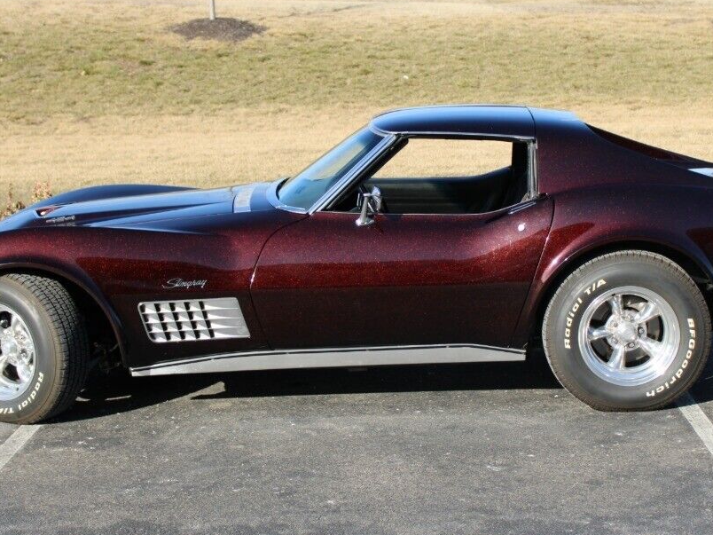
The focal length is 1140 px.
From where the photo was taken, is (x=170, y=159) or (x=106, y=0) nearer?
(x=170, y=159)

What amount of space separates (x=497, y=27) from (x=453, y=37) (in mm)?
2053

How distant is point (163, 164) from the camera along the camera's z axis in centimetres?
1719

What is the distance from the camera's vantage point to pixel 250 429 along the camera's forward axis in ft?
17.1

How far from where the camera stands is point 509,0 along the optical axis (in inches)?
1525

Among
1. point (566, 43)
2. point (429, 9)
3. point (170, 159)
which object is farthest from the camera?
point (429, 9)

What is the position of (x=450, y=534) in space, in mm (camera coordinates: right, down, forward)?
(334, 944, 4065)

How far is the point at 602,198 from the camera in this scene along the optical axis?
5217 mm

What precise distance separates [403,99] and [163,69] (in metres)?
6.22

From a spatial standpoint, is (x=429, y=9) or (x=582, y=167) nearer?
(x=582, y=167)

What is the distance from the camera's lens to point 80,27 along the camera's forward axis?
31.0 metres

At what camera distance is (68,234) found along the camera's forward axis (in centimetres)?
527

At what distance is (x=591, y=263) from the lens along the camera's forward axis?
5.19 metres

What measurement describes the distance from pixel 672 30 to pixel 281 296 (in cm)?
2887

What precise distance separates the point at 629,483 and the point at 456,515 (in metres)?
0.75

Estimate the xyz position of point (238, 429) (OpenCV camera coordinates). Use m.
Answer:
(-0.54, 0.74, 5.23)

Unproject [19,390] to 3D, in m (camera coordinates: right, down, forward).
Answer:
(-1.54, 0.56, 5.25)

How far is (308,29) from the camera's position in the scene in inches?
1247

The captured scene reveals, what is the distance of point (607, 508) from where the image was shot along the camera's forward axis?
4.25 m

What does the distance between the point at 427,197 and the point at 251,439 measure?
183 centimetres

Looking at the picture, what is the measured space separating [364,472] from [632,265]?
61.1 inches

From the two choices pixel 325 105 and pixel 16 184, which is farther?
pixel 325 105

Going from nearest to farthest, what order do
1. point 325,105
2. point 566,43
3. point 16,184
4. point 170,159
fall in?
1. point 16,184
2. point 170,159
3. point 325,105
4. point 566,43
